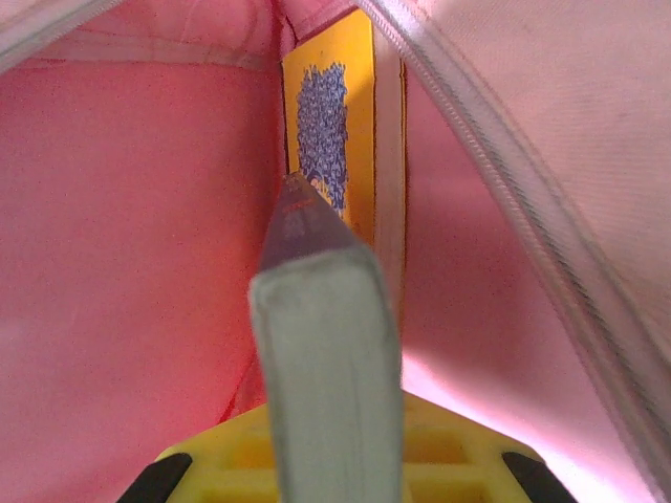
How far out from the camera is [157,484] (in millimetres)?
55

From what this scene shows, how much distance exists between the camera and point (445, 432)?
68 mm

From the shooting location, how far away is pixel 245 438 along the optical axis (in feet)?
0.22

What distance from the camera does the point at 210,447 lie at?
6.4 centimetres
